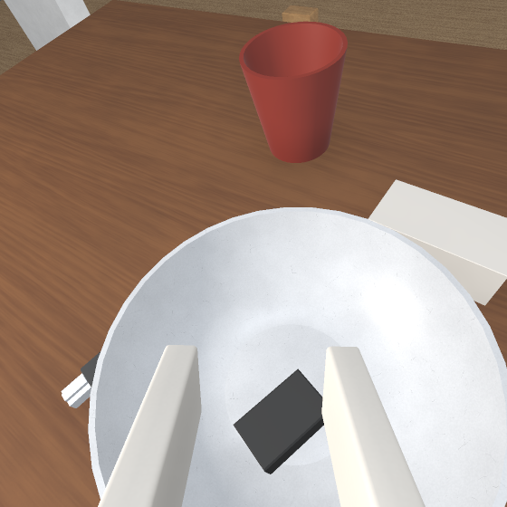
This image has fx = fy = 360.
> Could you tell me how far to the left or right the bowl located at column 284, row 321 is from the fingers in meters? Answer in JSON. Positive means right.
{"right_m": 0.014}
> Which way should you move, and how far in each direction, so you point directly at the block located at column 282, row 421 in meters? Answer in JSON. Count right and down as positive.
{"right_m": 0.010, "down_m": 0.062}
> How much should the hand move in the plane perpendicular to the gripper's axis to point right at the block located at column 450, row 235 in meters? Answer in JSON. Count right and down as positive.
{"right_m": 0.102, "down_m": -0.007}
> how far up or down should you move the gripper, in its own frame, to line up on the point at column 60, row 418 in meters? Answer in JSON. Use signs: + is down.
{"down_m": 0.096}
> In gripper-forward terms, how far away is the cup from the tips in meters? Answer in JSON.
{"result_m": 0.179}
